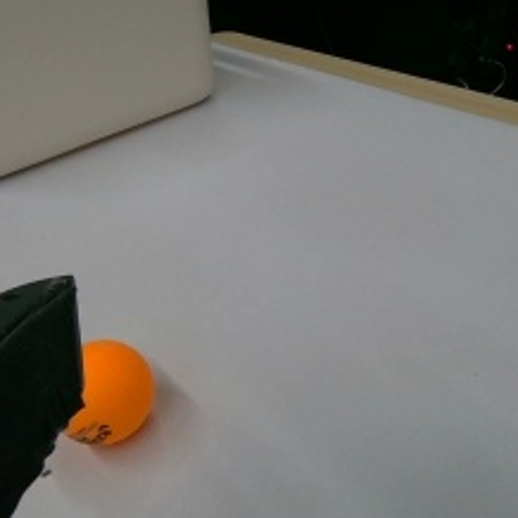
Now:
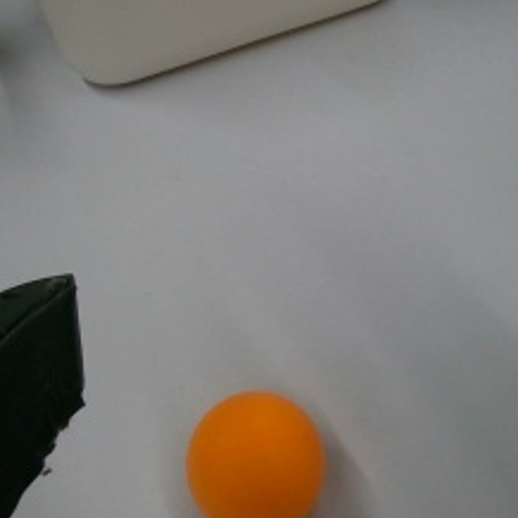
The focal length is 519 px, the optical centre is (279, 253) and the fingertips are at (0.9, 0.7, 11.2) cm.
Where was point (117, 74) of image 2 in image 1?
out of view
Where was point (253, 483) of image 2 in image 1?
[96, 393]
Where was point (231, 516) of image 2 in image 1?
[84, 422]
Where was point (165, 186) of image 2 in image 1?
[31, 245]
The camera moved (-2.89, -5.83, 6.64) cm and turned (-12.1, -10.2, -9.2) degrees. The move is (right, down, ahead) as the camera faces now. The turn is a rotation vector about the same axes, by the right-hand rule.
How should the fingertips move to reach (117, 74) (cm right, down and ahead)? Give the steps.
Match in image 1: out of view, so can't triangulate
Depth ~ 31.2 cm
Right of the camera = (x - centre x) * depth / focal length = (117 - 279) * 31.2 / 519 = -9.7 cm
Down from the camera = (y - centre y) * depth / focal length = (74 - 253) * 31.2 / 519 = -10.8 cm
From the fingertips = (right, down, depth) - fingertips = (-9.7, -10.8, 31.2) - (0.9, 0.7, 11.2) = (-10.6, -11.5, 20.0) cm
Between the fingers? no
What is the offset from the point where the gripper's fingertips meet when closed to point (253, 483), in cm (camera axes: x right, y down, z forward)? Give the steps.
Match in image 1: (96, 393)
Lens distortion: small
With the camera's turn undone = (96, 393) rotated by (12.1, 10.2, 9.2) degrees = (188, 255)
Shift in y = 255 - 483 = -228 px
Pixels from centre = 255 - 253 = 2 px
Depth = (focal length * move down - pixels from centre * move ahead) / shift = (519 * (-5.83) - 2 * 6.64) / (-228) = (-3025.77 - 13.28) / (-228) = -3039.05 / (-228) = 13.3 cm
Right of the camera = (x - centre x) * depth / focal length = (253 - 279) * 13.3 / 519 = -0.7 cm
Down from the camera = (y - centre y) * depth / focal length = (483 - 253) * 13.3 / 519 = 5.9 cm
From the fingertips = (right, down, depth) - fingertips = (-0.7, 5.9, 13.3) - (0.9, 0.7, 11.2) = (-1.6, 5.2, 2.1) cm
Between the fingers? no
